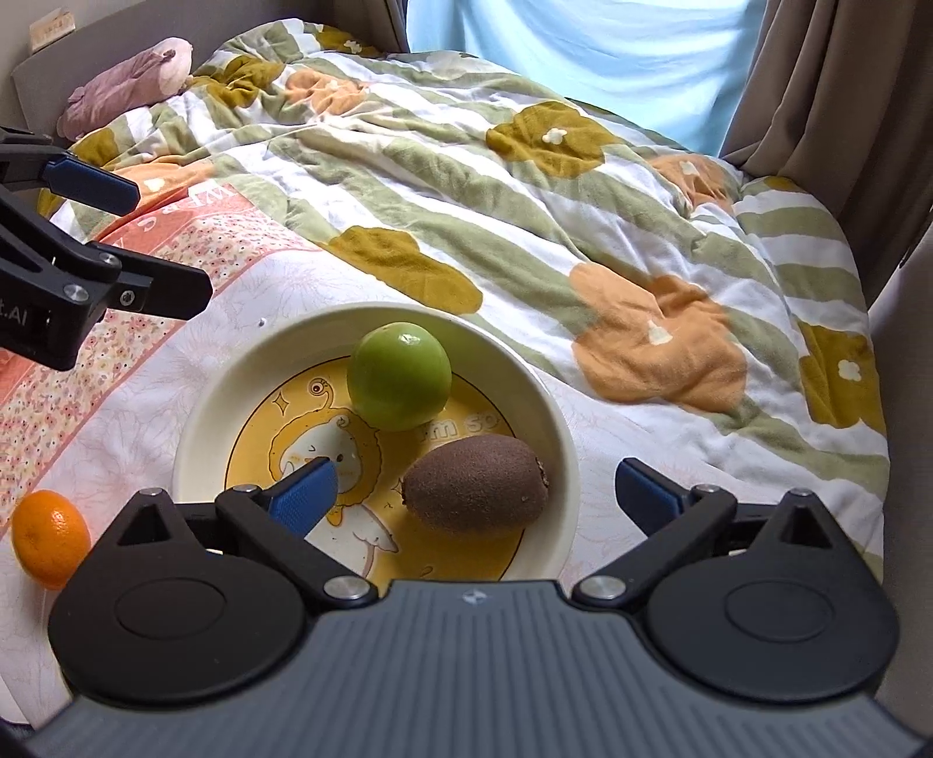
[request] Can u tell how long the kiwi is
Measure in centimeters.
[reply] 6.5 cm
